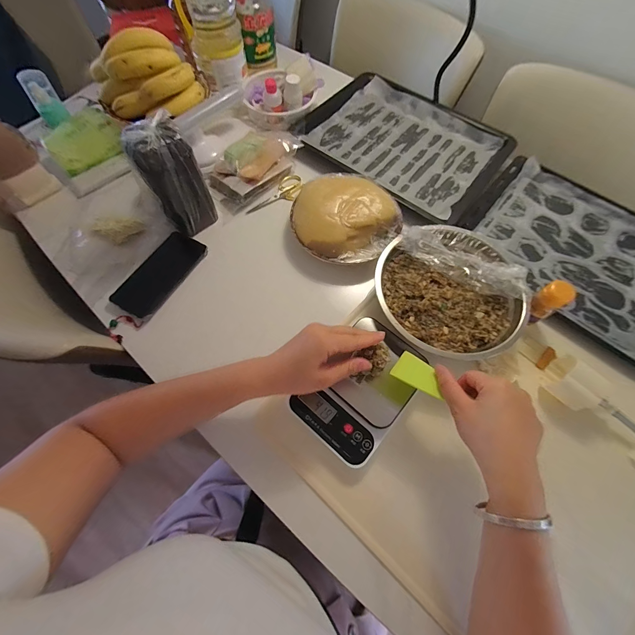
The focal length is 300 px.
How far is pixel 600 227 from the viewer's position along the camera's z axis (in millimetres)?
563

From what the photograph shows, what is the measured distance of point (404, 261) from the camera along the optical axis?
18.22 inches

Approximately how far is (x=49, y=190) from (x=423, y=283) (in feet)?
2.30

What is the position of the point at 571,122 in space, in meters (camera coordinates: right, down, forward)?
(0.563, -0.433, 0.658)

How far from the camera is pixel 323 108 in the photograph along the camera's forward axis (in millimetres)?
637

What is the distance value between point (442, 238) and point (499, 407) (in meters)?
0.28

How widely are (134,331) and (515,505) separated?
520mm

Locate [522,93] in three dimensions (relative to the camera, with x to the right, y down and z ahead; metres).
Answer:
(0.466, -0.508, 0.673)

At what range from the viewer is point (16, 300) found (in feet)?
2.15

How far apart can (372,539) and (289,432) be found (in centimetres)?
16.0

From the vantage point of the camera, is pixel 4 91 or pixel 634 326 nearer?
pixel 634 326

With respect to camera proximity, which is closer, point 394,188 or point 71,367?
point 394,188

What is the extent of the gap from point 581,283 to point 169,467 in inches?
52.89

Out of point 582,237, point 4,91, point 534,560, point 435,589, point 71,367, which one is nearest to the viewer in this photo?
point 534,560

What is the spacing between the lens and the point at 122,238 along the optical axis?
51.7 cm

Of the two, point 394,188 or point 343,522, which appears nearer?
point 343,522

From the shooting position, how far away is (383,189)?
52.7cm

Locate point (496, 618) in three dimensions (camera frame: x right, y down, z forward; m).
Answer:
(0.156, 0.262, 0.259)

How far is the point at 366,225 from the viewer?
0.49m

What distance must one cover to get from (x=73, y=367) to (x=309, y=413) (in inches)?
70.44

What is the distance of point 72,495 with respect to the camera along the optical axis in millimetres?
277

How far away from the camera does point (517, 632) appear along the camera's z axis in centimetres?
24.3

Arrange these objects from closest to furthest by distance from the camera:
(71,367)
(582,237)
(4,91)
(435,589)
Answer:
(435,589), (582,237), (4,91), (71,367)
